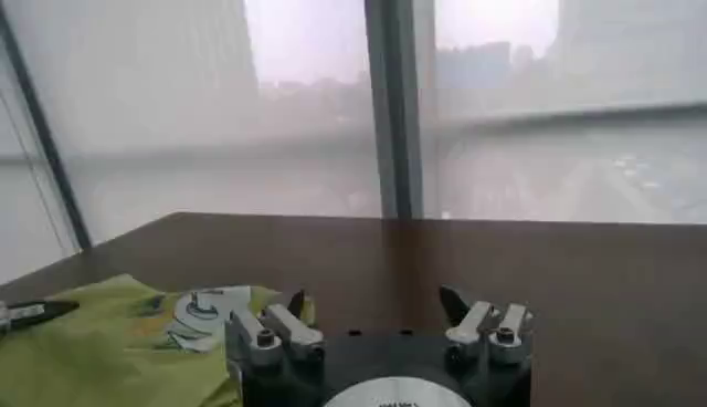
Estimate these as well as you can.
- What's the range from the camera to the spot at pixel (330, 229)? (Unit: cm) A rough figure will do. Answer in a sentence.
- Looking through the camera, the spot at pixel (330, 229) is about 67 centimetres away.
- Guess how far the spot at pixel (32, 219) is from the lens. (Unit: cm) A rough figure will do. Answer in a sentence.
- Looking through the camera, the spot at pixel (32, 219) is about 130 centimetres away.
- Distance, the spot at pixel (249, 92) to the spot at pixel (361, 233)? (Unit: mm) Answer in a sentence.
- As the crow flies, the spot at pixel (249, 92) to the spot at pixel (361, 233) is 481 millimetres.
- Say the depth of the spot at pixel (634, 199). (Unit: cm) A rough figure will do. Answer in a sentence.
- Seen from the camera, the spot at pixel (634, 199) lies at a depth of 68 centimetres.
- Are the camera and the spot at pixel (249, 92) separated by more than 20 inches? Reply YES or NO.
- YES
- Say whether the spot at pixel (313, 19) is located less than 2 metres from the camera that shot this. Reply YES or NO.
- YES
